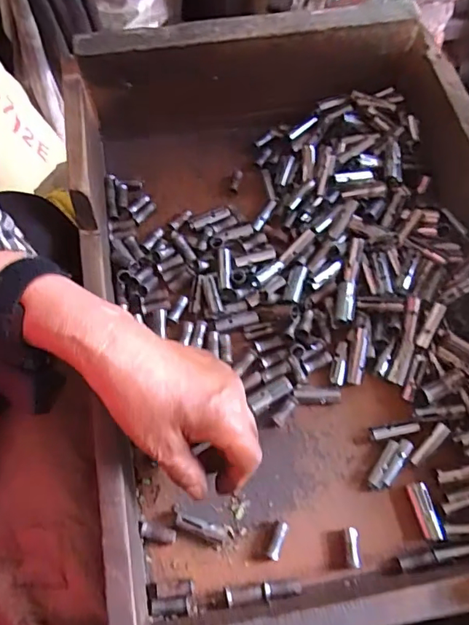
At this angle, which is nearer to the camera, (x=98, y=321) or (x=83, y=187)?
(x=98, y=321)

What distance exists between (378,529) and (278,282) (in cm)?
20.3

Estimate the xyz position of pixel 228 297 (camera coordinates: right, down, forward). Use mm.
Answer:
(-6, -13, 416)

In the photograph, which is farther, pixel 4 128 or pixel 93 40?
pixel 4 128

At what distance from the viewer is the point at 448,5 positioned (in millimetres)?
831

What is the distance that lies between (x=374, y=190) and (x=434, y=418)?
0.196 metres

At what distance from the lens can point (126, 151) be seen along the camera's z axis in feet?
1.621

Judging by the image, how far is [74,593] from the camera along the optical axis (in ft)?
1.087

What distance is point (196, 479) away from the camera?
0.315 m

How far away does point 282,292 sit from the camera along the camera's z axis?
1.352ft

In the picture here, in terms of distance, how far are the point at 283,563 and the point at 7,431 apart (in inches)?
8.88

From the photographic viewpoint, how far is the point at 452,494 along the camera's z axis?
358 mm

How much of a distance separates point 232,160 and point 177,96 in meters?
0.108

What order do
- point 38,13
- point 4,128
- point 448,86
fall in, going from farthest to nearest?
point 38,13 > point 4,128 > point 448,86

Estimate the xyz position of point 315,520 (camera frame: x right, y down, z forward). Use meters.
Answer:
(0.059, 0.152, 0.360)

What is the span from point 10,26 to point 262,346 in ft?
2.443

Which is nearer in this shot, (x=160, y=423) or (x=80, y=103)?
(x=160, y=423)

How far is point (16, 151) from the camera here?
26.02 inches

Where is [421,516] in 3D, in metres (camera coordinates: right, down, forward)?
(0.133, 0.145, 0.353)

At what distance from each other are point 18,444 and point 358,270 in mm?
302

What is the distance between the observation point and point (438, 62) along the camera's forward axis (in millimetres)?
430

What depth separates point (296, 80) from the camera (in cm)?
49.1

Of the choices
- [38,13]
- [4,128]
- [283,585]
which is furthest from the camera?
[38,13]
